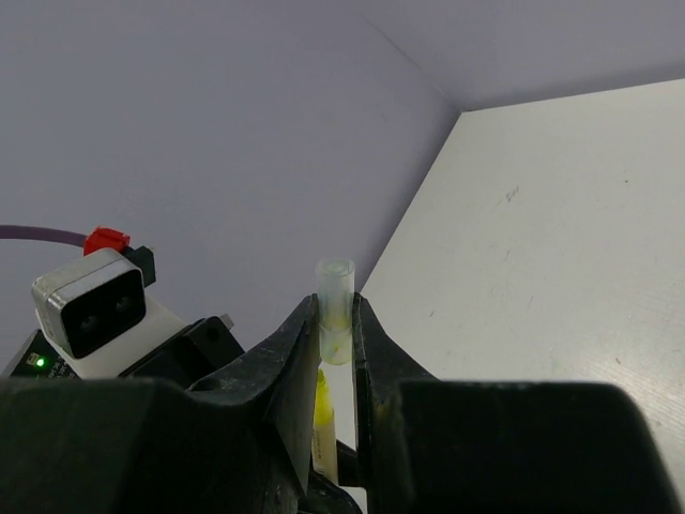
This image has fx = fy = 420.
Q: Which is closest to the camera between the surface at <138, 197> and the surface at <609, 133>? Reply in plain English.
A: The surface at <609, 133> is closer to the camera.
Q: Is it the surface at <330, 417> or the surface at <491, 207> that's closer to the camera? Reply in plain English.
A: I'd say the surface at <330, 417>.
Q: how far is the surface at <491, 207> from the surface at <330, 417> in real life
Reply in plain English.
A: My estimate is 21.5 inches.
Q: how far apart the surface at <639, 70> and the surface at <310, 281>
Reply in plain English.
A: 23.8 inches
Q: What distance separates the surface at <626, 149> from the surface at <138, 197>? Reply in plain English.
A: I get 27.5 inches.
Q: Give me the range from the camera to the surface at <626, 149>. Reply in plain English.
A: The camera is 20.0 inches from the surface at <626, 149>.
